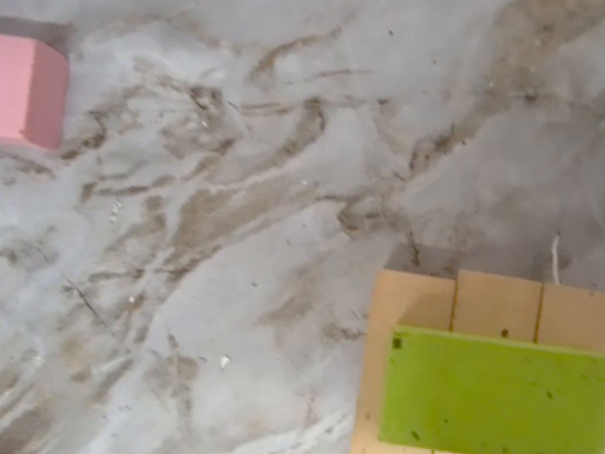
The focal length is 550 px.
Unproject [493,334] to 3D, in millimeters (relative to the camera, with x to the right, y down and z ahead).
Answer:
(56, 29, 151)

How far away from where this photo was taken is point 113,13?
0.209 meters

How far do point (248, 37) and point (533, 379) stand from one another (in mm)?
136

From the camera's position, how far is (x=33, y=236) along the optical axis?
20.7 cm

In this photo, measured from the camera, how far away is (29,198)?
0.685ft

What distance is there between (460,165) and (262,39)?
7.5 cm

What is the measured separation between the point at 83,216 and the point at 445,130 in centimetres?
12.2

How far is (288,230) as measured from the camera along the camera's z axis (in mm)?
185

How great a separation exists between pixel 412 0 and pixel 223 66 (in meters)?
0.065

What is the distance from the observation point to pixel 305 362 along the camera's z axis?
17.8cm

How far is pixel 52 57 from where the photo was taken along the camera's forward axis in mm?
203

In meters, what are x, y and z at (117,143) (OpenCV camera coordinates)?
(-0.058, -0.024, 0.203)

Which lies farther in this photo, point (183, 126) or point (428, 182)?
point (183, 126)

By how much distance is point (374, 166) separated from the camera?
0.594 feet

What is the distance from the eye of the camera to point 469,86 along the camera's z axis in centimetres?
17.6

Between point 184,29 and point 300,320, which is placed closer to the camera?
point 300,320

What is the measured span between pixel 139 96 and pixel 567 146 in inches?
5.53

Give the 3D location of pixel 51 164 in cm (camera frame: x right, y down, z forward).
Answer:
(-8.0, -1.7, 20.8)

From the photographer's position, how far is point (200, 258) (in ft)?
0.628

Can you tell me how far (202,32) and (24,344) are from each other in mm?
114
